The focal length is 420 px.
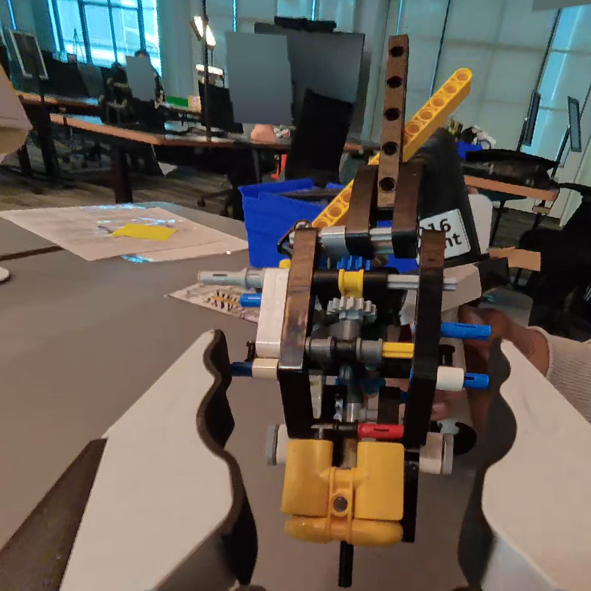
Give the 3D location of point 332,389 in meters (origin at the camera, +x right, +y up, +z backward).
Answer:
(0.013, -0.032, -0.135)

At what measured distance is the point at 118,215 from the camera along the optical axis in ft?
2.687

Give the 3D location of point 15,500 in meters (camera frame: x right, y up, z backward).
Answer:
(-0.144, -0.110, -0.233)

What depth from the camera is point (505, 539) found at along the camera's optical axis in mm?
57

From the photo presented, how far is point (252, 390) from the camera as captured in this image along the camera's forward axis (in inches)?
13.37

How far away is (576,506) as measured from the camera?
61 mm

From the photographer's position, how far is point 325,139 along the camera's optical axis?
269.4 cm

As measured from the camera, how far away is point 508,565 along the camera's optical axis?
56mm

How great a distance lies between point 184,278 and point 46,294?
143 mm

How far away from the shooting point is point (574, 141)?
265.0cm

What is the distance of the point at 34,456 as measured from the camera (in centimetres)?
26.4

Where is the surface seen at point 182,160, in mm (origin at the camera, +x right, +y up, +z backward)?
(-580, 701, -2676)

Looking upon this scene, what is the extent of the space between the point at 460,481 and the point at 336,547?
0.334 ft

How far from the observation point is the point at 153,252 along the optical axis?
65.2 centimetres
